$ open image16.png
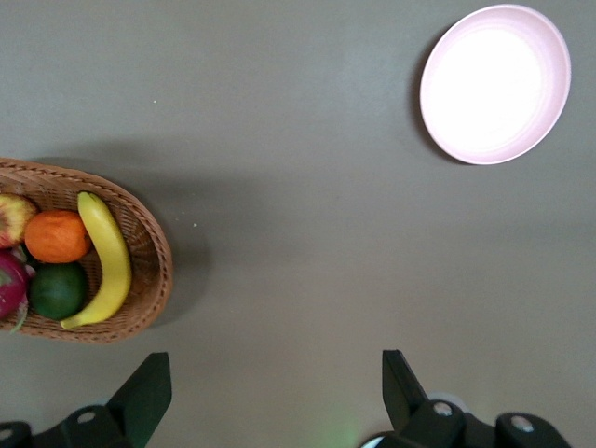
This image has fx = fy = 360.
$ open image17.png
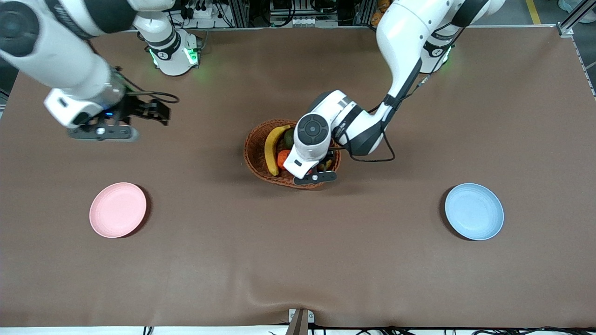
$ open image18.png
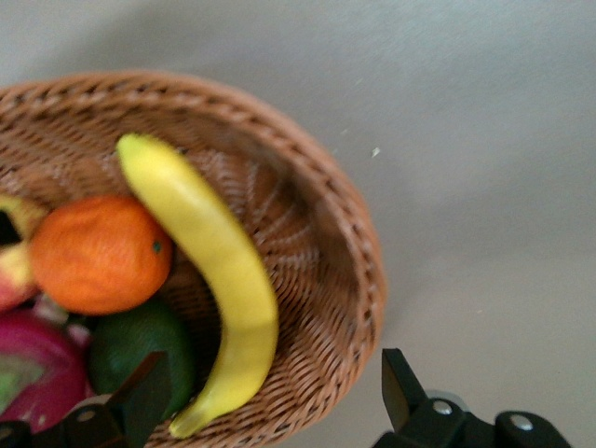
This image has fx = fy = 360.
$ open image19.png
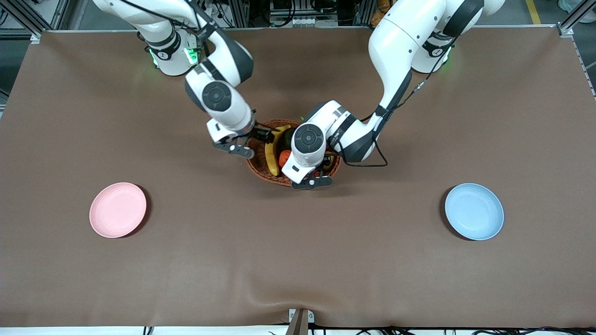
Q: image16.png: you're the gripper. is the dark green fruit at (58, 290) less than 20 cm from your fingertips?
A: No
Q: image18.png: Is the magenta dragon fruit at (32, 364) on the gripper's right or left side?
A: Left
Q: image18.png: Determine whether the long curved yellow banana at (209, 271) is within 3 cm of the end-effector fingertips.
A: No
